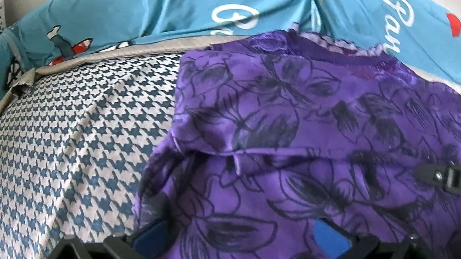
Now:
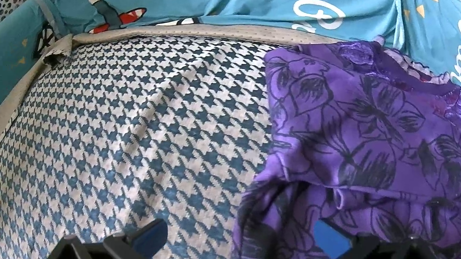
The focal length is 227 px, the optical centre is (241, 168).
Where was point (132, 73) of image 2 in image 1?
[78, 93]
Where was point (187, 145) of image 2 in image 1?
[110, 141]
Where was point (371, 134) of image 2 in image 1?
[273, 102]
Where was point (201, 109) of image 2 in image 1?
[124, 112]
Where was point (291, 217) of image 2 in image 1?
[189, 186]
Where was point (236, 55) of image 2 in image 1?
[160, 66]
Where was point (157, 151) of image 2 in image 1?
[87, 149]
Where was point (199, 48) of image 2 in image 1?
[131, 65]
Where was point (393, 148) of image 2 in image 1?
[297, 110]
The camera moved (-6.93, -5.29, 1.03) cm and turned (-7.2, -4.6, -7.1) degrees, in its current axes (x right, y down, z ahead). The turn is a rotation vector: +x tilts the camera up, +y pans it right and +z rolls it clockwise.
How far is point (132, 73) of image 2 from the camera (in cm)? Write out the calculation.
Match in image 1: (78, 93)
Lens distortion: too large to triangulate
Depth ≈ 26.5 cm
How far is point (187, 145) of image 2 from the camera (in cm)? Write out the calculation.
Match in image 1: (110, 141)
Lens distortion: too large to triangulate
Depth ≈ 21.6 cm
